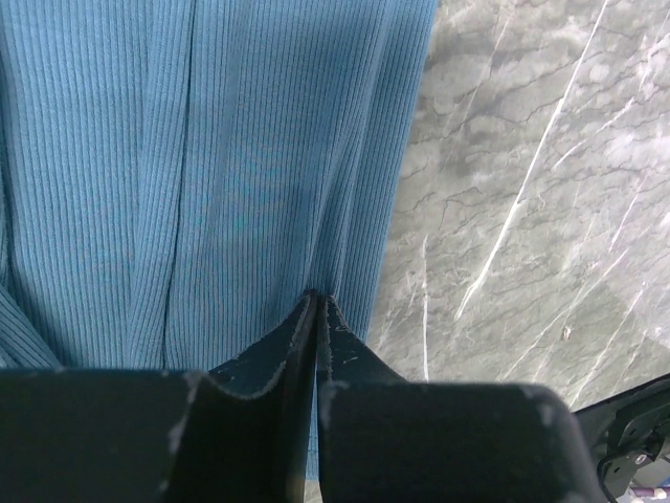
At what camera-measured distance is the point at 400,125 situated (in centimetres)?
13.6

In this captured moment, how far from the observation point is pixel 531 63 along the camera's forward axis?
5.79 inches

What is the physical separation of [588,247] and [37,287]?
23.0cm

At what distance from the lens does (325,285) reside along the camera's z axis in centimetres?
15.0

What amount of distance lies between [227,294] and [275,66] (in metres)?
0.074

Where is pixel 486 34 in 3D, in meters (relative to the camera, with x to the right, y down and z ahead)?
(0.051, -0.074, 0.136)

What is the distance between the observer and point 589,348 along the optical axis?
9.48 inches

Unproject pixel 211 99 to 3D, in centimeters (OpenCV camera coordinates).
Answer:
(-3.4, -4.3, 11.3)

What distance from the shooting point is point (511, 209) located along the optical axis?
172mm

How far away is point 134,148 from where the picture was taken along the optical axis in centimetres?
11.4

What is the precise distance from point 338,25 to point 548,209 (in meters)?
0.121

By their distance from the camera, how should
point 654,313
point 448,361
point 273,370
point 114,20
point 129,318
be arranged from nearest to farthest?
point 273,370 < point 114,20 < point 129,318 < point 448,361 < point 654,313

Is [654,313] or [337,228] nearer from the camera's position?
[337,228]

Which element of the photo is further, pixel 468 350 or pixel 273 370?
pixel 468 350

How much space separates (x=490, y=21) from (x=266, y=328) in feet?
0.429

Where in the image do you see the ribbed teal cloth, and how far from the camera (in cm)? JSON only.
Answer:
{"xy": [208, 156], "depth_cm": 12.0}

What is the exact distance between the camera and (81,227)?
0.383 feet

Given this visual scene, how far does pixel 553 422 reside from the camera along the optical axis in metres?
0.032
